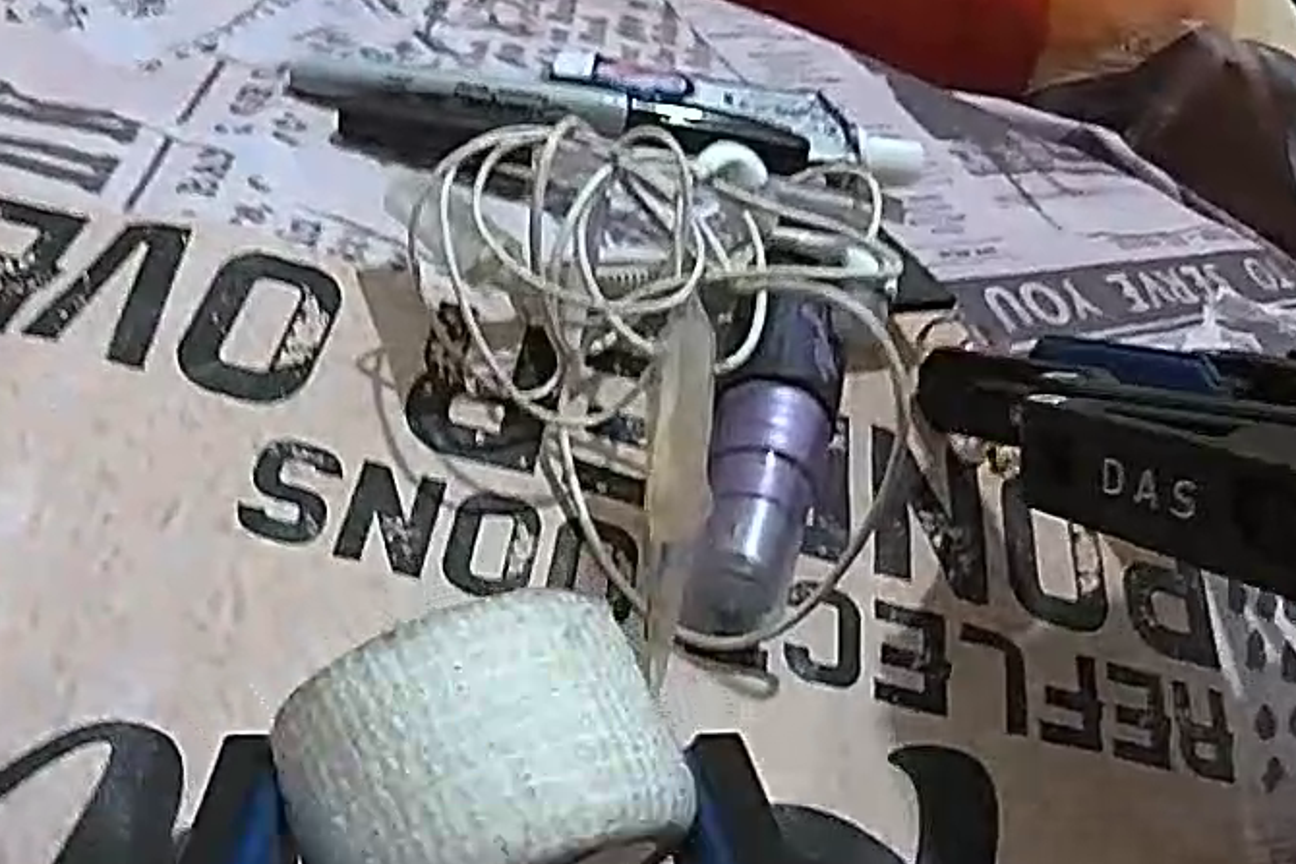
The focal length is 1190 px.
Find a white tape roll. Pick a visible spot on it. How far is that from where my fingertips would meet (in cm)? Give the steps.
Where the fingertips would meet: pixel (488, 784), depth ~ 13.1 cm
White tape roll: pixel (480, 766), depth ~ 9.9 cm
Ahead = object depth - fingertip depth = 9.9 - 13.1 = -3.2 cm
Right of the fingertips ~ -0.1 cm
Down from the fingertips ~ -1.0 cm
Distance = sqrt(ahead**2 + right**2 + down**2) = sqrt((-3.2)**2 + (-0.1)**2 + (-1.0)**2) = 3.4 cm
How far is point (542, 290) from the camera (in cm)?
25.2
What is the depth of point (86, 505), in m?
0.200
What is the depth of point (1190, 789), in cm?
20.7
